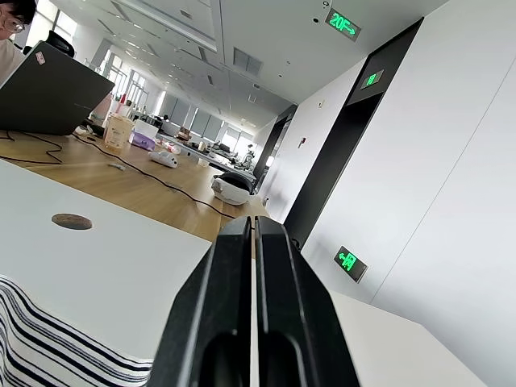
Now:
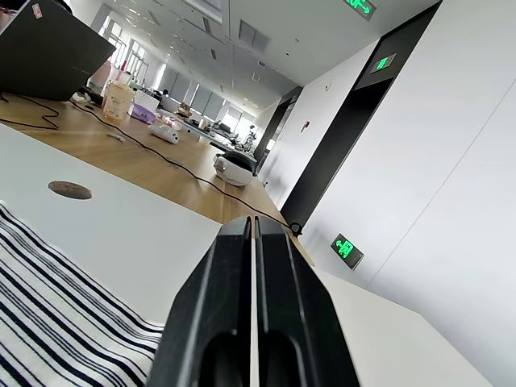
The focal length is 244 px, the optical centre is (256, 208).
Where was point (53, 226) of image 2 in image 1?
[55, 258]
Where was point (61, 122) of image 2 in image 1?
[64, 156]
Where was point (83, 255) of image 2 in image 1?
[82, 283]
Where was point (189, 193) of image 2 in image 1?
[186, 216]
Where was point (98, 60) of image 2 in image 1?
[98, 96]
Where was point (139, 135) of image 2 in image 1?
[138, 163]
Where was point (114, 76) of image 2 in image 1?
[115, 109]
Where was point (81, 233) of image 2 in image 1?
[80, 262]
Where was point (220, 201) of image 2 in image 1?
[217, 222]
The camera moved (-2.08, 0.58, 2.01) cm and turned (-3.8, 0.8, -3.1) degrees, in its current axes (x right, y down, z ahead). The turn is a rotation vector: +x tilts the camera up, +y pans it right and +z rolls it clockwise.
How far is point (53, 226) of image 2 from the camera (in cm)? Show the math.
In image 1: (55, 258)
Lens distortion: small
Corrected for the turn = (55, 258) rotated by (3.8, -0.8, 3.1) degrees = (49, 231)
Disparity in y = 231 − 226 = 5 px, too small to triangulate
Depth by eye ≈ 24.7 cm
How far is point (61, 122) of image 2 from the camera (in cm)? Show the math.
In image 1: (64, 156)
Lens distortion: small
Corrected for the turn = (64, 156) rotated by (3.8, -0.8, 3.1) degrees = (58, 127)
Disparity in y = 127 − 122 = 5 px, too small to triangulate
Depth by eye ≈ 56.2 cm
